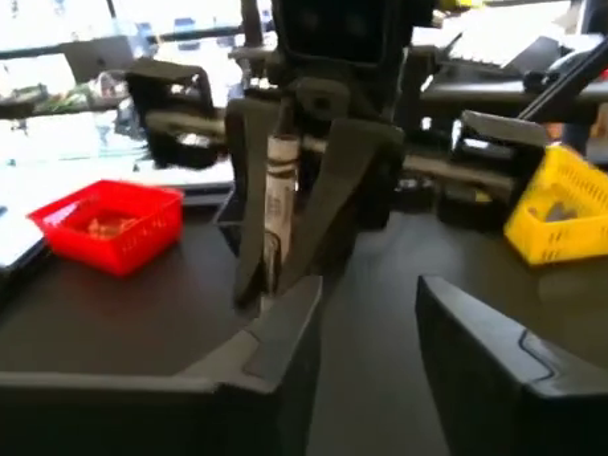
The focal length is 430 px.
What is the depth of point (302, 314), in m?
0.08
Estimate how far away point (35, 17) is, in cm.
285.7
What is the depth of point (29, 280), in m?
0.47
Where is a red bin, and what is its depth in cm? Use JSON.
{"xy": [137, 206], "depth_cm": 55.4}
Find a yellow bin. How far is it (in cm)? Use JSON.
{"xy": [560, 224], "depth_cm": 38.1}
